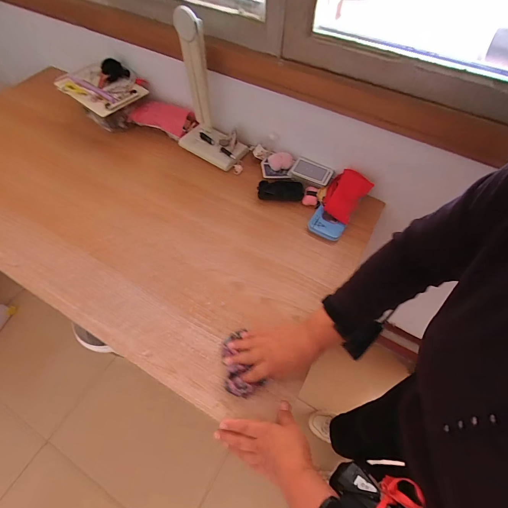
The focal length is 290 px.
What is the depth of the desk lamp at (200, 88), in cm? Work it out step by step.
Opposite edges: (174, 10), (232, 168)
Real size ≈ 39.5 cm
Size in pixels = √((232 - 174)² + (168 - 10)²) = 168 px
Depth = focal length × real size / size in pixels = 290 × 39.5 / 168 = 68.2 cm
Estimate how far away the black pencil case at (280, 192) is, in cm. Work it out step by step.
Opposite edges: (257, 190), (304, 191)
Real size ≈ 11.6 cm
Size in pixels = √((304 - 257)² + (191 - 190)²) = 47 px
Depth = focal length × real size / size in pixels = 290 × 11.6 / 47 = 71.6 cm
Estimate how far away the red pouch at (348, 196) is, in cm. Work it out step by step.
Opposite edges: (360, 173), (330, 215)
Real size ≈ 12.6 cm
Size in pixels = √((360 - 330)² + (215 - 173)²) = 52 px
Depth = focal length × real size / size in pixels = 290 × 12.6 / 52 = 70.3 cm
